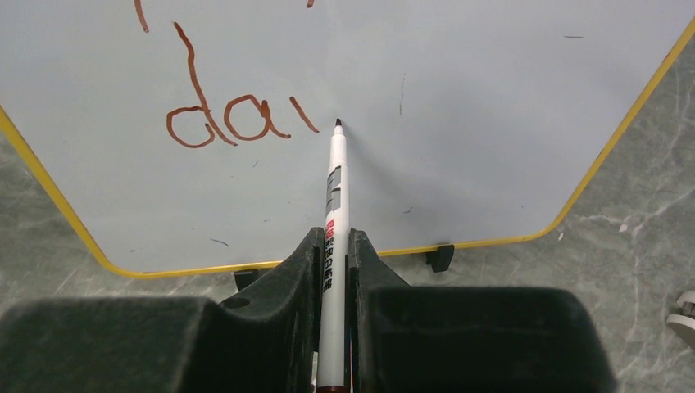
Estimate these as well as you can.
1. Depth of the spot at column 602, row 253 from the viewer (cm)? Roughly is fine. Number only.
35
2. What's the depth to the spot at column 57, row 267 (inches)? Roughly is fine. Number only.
10
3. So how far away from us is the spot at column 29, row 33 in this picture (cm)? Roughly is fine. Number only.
14
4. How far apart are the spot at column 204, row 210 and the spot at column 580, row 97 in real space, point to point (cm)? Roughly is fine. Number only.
24
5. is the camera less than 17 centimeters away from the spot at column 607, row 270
No.
